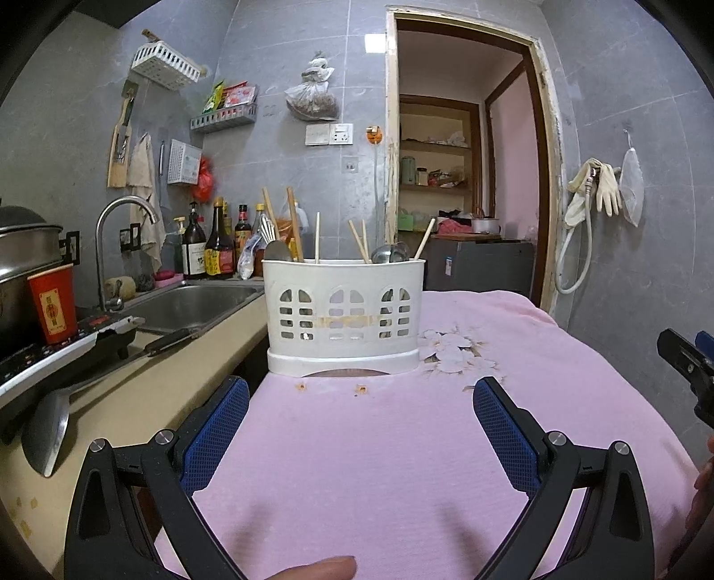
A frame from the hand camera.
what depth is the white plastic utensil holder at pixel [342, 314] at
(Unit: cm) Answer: Roughly 28.5 centimetres.
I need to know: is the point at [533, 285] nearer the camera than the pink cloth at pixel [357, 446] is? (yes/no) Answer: no
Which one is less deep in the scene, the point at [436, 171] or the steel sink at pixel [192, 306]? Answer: Going with the steel sink at pixel [192, 306].
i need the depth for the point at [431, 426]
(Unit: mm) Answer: Close to 217 millimetres.
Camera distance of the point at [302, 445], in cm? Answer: Estimated at 19.1 centimetres.
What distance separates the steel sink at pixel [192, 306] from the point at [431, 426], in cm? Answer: Roughly 77.7 centimetres in a straight line.
